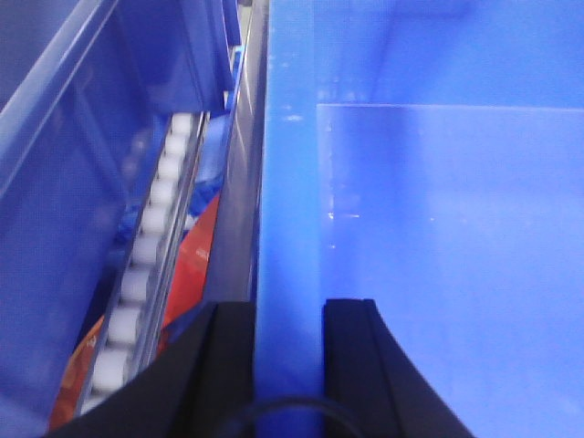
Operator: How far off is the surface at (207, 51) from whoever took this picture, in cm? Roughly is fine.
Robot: 46
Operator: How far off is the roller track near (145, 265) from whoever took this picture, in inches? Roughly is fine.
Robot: 16
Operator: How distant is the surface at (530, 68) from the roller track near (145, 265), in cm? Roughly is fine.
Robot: 34
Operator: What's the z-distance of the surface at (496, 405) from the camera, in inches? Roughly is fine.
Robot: 10
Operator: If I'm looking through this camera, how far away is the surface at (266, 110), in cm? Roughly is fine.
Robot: 15
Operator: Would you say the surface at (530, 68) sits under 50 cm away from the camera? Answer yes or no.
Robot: yes
